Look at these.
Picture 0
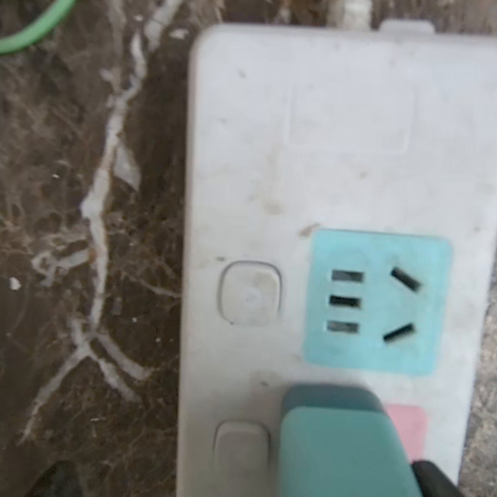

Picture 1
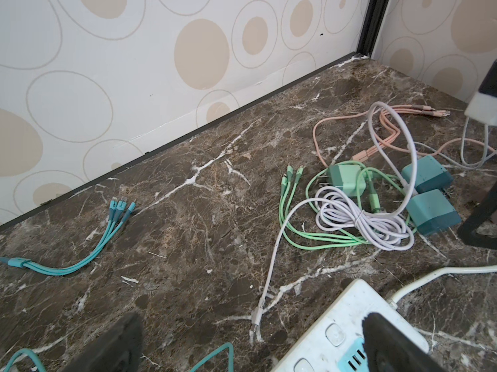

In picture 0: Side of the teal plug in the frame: right.
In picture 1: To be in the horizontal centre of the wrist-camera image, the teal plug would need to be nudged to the left.
